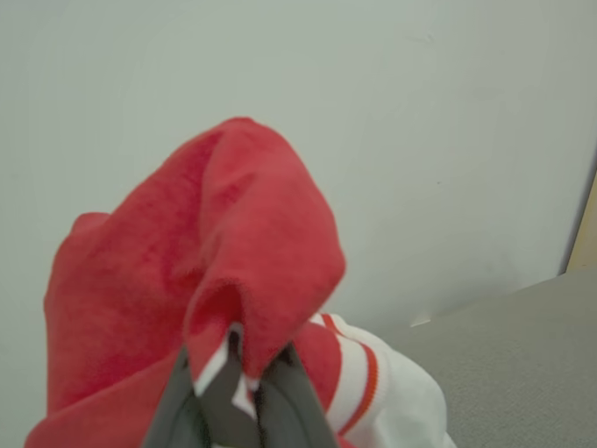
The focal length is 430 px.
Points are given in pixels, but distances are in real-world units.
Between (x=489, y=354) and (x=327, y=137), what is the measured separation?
464 millimetres

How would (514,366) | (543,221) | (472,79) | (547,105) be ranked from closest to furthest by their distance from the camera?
(514,366) → (472,79) → (547,105) → (543,221)

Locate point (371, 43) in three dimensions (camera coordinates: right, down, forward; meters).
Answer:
(0.131, -0.335, 0.859)

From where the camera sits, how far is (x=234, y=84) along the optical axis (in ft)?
2.275

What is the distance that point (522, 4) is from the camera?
1139 millimetres

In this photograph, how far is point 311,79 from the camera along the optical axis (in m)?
0.789

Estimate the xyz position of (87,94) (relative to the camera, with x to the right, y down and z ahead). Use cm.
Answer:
(-28.2, -17.6, 55.1)

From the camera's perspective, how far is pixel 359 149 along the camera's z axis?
0.908 m

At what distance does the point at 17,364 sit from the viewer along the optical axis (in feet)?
1.813

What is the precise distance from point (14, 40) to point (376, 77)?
25.06 inches

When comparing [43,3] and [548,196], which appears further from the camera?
[548,196]

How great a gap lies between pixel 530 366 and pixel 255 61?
24.79 inches

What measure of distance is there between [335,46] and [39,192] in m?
0.559

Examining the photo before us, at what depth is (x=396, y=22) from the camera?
34.92 inches

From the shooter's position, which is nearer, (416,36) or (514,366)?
(514,366)

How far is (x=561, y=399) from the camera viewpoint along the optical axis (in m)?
0.603

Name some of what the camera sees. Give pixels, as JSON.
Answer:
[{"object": "red cloth", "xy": [207, 264]}]

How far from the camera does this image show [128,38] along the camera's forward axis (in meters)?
0.572
